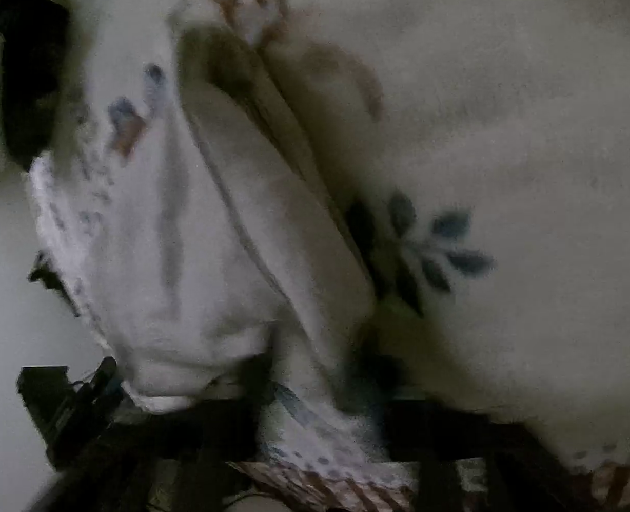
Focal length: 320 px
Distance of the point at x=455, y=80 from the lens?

8.9 cm

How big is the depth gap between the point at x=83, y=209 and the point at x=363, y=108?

25.0 cm

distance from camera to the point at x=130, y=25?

17.4 cm

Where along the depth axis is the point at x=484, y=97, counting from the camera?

8.6 cm

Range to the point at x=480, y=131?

9.1 cm

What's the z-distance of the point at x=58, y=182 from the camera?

42.7 cm

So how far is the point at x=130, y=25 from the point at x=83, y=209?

28.6 cm

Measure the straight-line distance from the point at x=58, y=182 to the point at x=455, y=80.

61.8 cm

